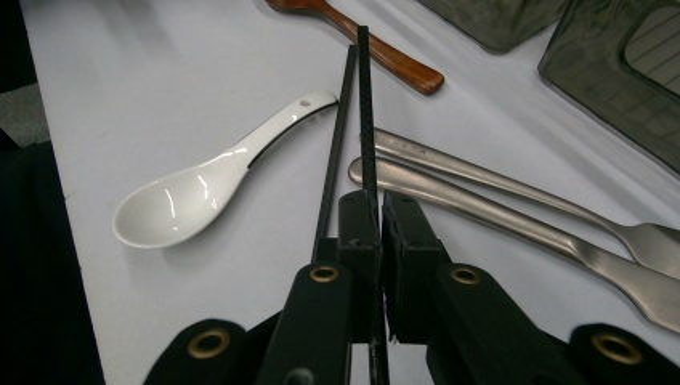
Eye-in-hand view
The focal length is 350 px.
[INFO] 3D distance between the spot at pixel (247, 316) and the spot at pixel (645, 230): 0.176 meters.
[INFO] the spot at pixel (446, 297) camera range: 0.065 meters.
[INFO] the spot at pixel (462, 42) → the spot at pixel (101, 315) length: 0.252 meters.
